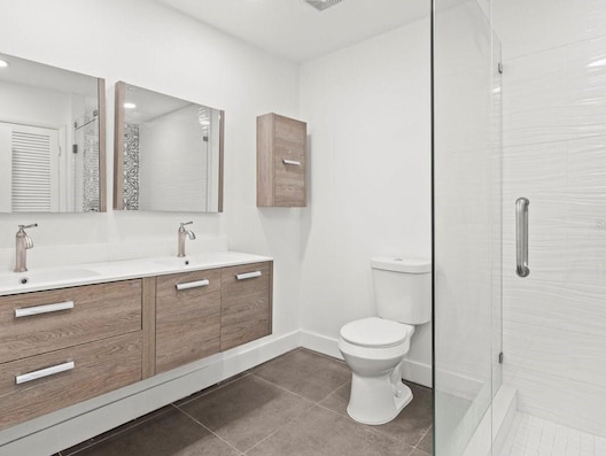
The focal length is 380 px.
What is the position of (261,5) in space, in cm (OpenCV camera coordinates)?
(-26, -135, 226)

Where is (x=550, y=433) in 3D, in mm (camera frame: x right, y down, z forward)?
(1236, 1031, 1971)

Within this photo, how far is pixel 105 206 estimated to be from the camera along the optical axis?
191cm

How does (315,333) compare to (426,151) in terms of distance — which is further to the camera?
(315,333)

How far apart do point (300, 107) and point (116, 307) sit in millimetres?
2276

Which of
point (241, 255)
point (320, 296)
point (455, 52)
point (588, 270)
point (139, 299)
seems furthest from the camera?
point (320, 296)

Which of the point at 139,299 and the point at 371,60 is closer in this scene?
the point at 139,299

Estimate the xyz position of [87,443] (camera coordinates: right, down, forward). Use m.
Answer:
(-1.06, 1.06, 1.80)

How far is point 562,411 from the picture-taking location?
202 centimetres

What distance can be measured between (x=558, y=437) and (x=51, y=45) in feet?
10.3

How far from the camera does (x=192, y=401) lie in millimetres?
2230

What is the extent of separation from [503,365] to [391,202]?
119 cm

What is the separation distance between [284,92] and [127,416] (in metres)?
2.50

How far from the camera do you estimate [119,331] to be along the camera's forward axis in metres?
1.56

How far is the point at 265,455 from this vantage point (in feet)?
5.78

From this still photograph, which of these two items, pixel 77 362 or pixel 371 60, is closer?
pixel 77 362

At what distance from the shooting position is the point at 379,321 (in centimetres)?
237

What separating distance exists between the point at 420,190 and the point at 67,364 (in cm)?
218

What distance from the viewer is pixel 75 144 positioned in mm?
1813

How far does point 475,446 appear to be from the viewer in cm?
155

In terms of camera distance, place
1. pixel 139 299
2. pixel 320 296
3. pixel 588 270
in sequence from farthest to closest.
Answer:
pixel 320 296 → pixel 588 270 → pixel 139 299

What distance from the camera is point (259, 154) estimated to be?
2.80 meters

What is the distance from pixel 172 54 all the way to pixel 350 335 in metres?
1.98
